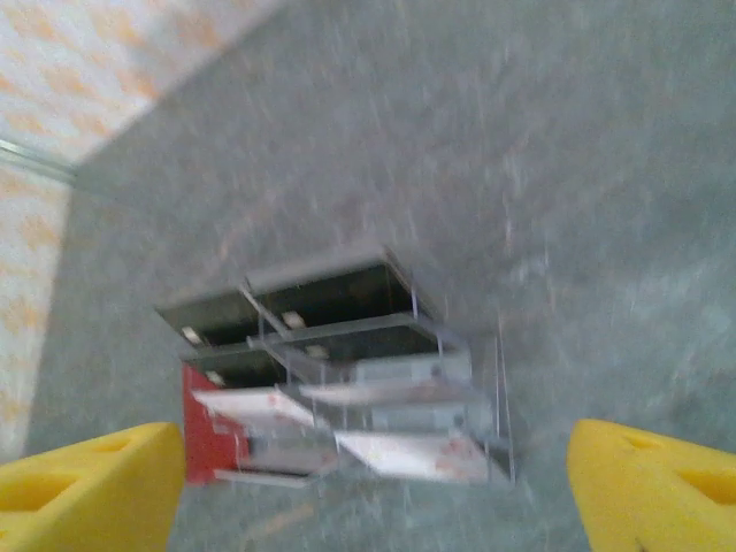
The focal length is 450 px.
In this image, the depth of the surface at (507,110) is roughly 29.6 centimeters.
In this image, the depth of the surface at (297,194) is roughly 40.7 centimeters.
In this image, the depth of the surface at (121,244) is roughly 60.6 centimeters.
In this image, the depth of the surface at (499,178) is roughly 28.9 centimeters.
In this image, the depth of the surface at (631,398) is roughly 21.9 centimeters.
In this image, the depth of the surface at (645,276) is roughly 22.7 centimeters.
